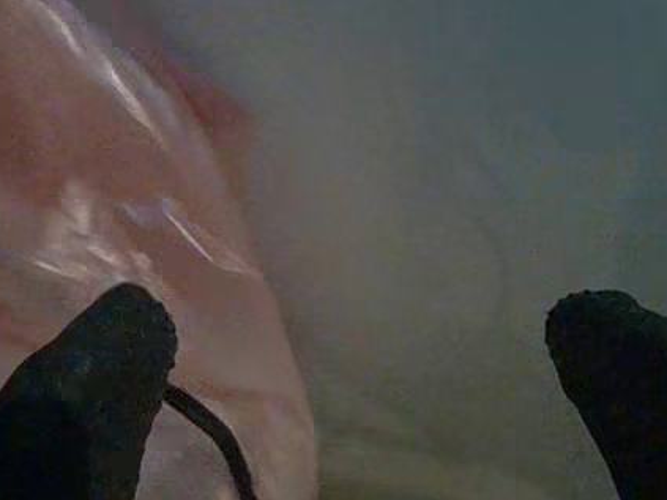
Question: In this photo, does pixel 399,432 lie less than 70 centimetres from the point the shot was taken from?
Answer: yep

